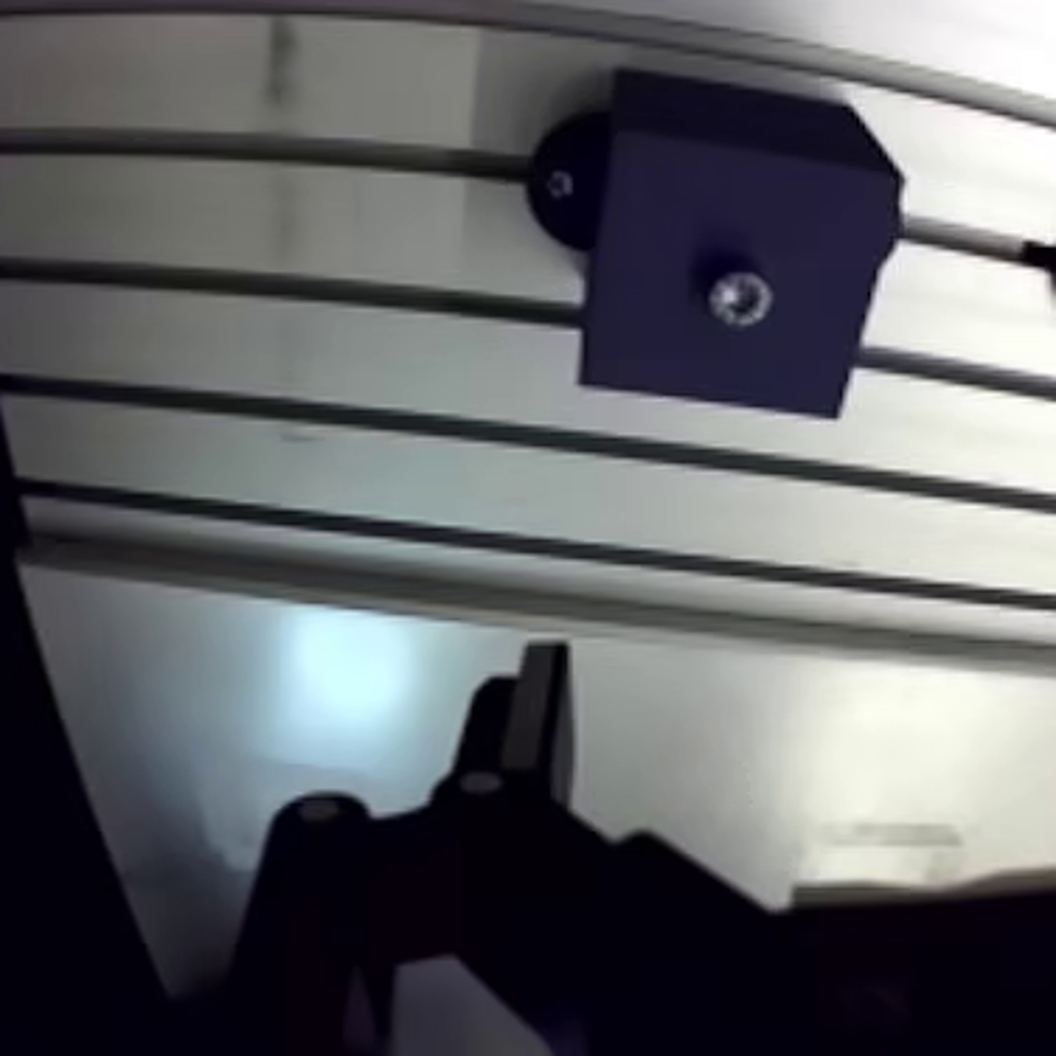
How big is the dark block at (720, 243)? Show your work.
True size ≈ 7.3 cm
Endpoints: (600, 227), (878, 266)
Size in the image = √((878 − 600)² + (266 − 227)²) = 281 px
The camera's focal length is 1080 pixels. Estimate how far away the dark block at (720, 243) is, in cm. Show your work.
Distance from the camera = focal length × true size ÷ size in the image = 1080 × 7.3 ÷ 281 = 28.1 cm
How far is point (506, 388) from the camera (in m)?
0.374
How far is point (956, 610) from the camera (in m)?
0.444
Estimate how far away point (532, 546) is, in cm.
42.2
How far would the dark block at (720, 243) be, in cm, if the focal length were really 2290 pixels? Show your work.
Distance from the camera = focal length × true size ÷ size in the image = 2290 × 7.3 ÷ 281 = 59.5 cm
